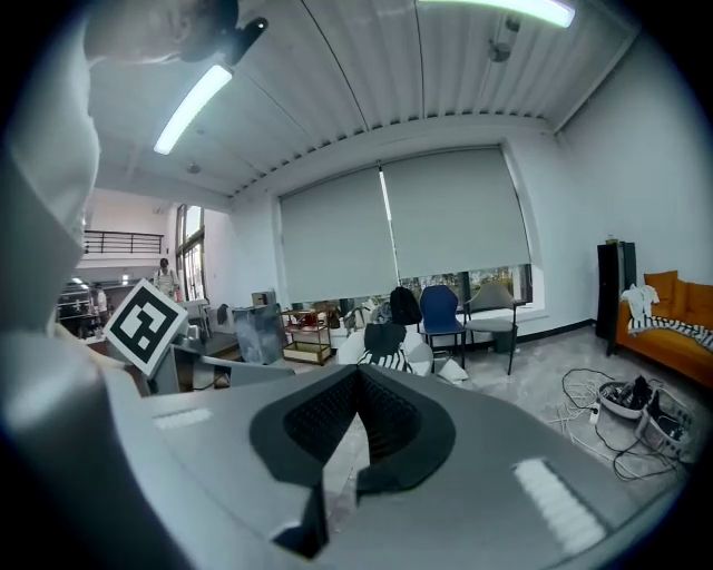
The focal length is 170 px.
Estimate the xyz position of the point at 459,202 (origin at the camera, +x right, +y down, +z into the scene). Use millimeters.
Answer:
(1206, -954, 1753)

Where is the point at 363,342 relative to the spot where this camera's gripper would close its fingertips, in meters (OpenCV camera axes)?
(0.050, 0.600, 1.615)

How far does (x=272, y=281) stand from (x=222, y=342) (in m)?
1.43

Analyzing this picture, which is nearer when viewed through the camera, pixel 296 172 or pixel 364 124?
pixel 364 124

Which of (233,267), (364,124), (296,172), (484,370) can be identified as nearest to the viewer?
(484,370)

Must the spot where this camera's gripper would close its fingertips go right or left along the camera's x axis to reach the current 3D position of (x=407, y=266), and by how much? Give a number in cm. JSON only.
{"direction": "right", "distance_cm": 58.8}

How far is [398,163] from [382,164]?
210 millimetres

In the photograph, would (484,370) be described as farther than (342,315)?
No

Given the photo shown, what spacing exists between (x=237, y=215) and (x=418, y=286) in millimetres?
3308

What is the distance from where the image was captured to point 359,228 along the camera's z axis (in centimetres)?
215.0

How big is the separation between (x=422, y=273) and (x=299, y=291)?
1792 millimetres

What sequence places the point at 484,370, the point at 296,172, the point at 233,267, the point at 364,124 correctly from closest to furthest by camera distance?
the point at 484,370
the point at 364,124
the point at 296,172
the point at 233,267

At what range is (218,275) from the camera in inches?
114.01

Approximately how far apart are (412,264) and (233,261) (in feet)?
10.14

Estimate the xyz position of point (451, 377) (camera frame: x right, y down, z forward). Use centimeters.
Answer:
(78.2, 82.7, 121.0)

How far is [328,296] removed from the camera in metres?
2.36

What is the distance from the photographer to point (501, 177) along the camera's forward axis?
1.55m

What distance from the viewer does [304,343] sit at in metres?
2.28

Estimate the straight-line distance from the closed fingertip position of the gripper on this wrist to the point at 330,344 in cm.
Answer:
222.5

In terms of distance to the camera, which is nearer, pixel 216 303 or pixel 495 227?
pixel 495 227

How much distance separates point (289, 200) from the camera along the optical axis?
2.47m

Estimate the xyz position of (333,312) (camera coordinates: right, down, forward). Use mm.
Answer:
(-344, 416, 2182)

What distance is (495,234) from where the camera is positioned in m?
1.65

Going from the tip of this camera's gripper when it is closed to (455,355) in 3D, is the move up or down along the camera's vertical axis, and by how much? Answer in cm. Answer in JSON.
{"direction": "down", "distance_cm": 76.1}

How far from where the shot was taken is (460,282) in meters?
1.86

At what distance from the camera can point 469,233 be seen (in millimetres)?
1747

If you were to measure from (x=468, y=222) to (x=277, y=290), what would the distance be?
2746 millimetres
